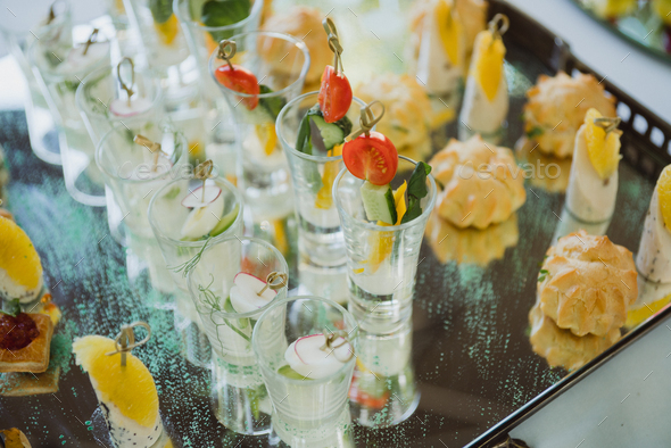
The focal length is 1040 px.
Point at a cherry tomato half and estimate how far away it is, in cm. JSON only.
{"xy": [334, 94], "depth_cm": 48.4}
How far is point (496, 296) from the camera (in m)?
0.54
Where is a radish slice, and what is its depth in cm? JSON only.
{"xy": [316, 357], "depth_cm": 44.5}
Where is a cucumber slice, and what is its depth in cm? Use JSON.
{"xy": [379, 202], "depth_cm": 47.1}
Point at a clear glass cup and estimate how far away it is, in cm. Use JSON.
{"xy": [235, 328], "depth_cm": 47.0}
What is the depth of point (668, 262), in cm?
52.5
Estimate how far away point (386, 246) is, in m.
0.48
